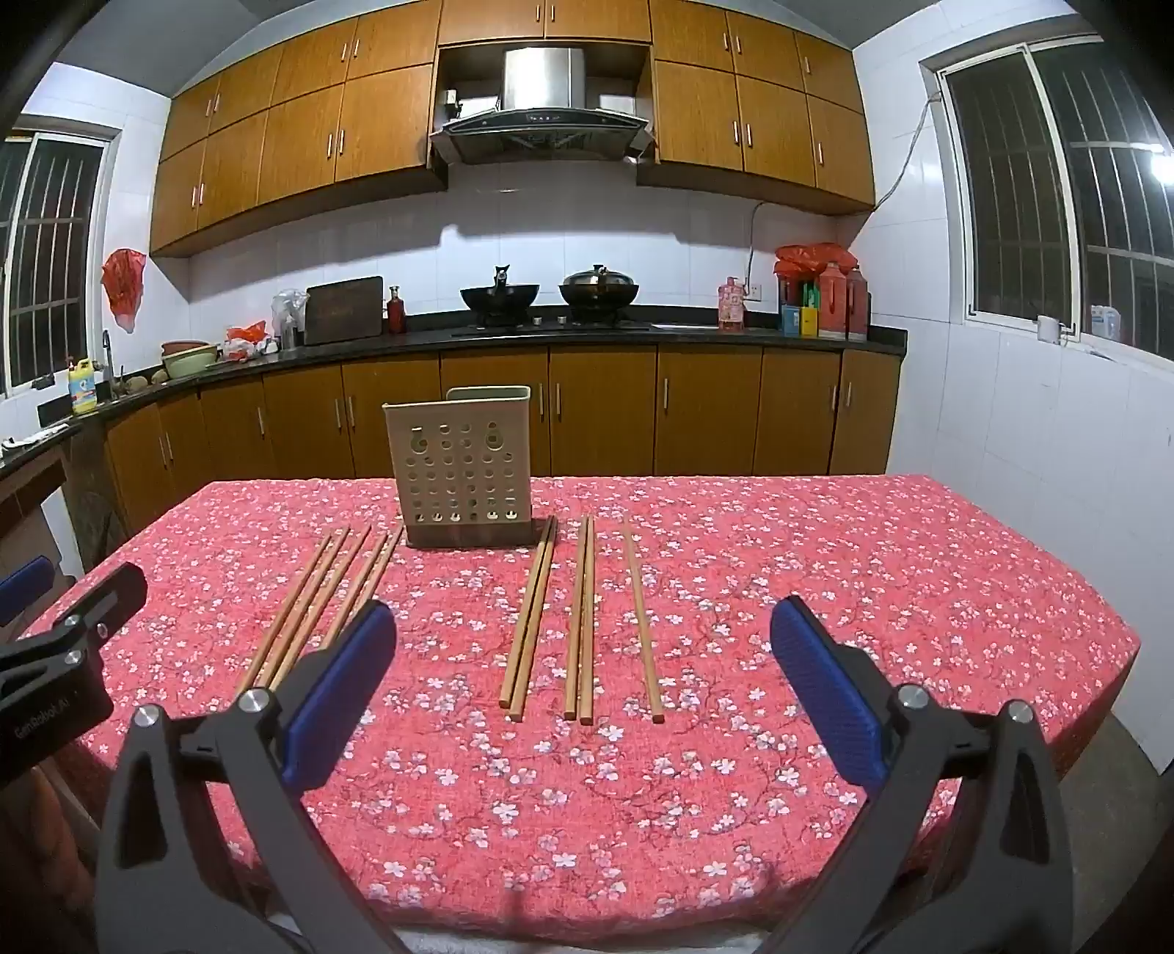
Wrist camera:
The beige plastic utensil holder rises 14.2 centimeters from the table.
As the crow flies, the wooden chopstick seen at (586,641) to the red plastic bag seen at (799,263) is 218.8 centimeters.
